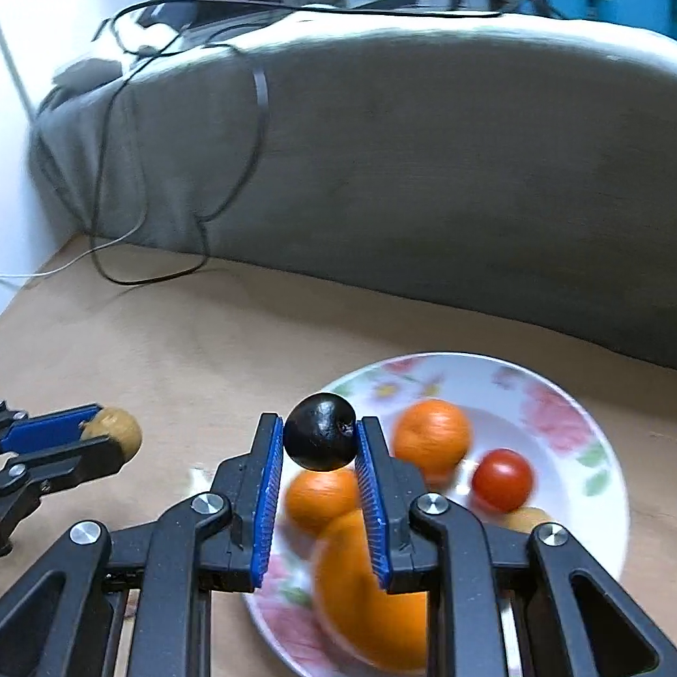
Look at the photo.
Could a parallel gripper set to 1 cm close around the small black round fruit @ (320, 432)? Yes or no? No
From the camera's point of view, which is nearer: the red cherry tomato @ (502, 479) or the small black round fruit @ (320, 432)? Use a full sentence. Between the red cherry tomato @ (502, 479) and the small black round fruit @ (320, 432), the one more in the foreground is the small black round fruit.
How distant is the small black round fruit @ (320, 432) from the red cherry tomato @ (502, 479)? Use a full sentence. The distance separating the red cherry tomato @ (502, 479) and the small black round fruit @ (320, 432) is roughly 101 mm.
